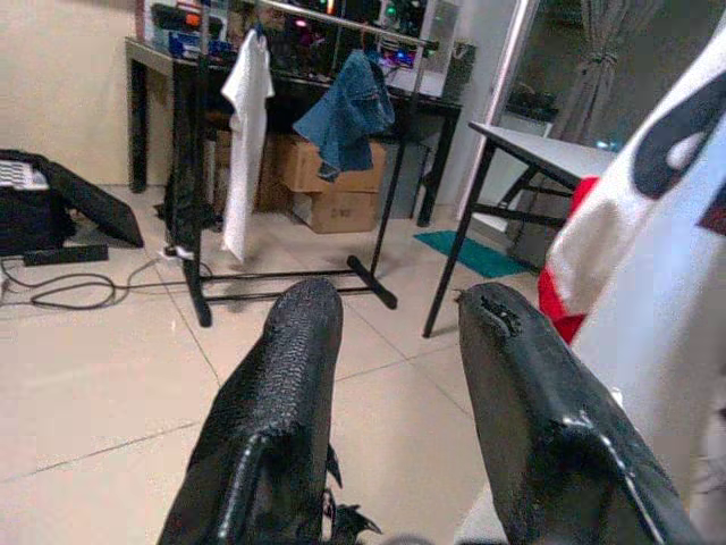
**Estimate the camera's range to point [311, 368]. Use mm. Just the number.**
68

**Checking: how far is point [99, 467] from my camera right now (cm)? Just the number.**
86.0

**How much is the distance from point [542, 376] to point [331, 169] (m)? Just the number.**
1.302

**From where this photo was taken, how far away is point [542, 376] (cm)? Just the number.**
6.6

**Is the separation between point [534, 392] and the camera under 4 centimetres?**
No.

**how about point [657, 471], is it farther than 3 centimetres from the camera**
Yes.

